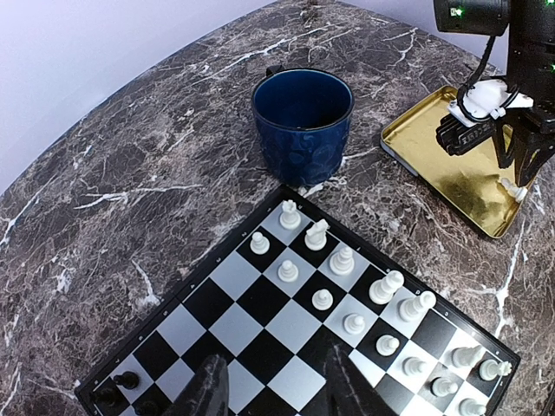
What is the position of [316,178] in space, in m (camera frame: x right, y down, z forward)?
(0.045, -0.029, 0.281)

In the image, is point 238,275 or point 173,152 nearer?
point 238,275

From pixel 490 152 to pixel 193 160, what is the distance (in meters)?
0.362

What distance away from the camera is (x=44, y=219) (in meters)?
0.311

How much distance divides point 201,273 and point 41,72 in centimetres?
40.4

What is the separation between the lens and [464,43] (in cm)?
41.6

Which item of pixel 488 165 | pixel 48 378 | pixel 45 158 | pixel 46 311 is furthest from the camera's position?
pixel 45 158

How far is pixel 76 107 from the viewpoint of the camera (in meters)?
0.413

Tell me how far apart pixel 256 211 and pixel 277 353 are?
0.126 m

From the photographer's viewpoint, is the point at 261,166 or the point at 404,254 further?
the point at 261,166

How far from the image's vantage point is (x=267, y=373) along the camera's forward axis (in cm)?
19.8

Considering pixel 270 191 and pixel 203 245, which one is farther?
pixel 270 191

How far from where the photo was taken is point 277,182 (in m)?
0.303

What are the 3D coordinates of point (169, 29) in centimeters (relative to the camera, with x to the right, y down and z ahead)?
(-18.5, -33.0, 45.9)

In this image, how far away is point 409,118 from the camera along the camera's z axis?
330 mm

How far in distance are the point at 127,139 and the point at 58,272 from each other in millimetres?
195

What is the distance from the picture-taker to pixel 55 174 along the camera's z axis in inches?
13.75

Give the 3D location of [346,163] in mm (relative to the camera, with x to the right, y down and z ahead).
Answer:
(81, -49, 307)

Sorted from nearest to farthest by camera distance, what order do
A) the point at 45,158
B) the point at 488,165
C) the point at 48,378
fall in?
the point at 48,378
the point at 488,165
the point at 45,158

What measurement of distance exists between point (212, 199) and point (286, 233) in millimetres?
90

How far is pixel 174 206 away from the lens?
300 millimetres

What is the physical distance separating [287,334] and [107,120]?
39.0 centimetres

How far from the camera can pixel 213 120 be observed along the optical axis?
35.9 centimetres
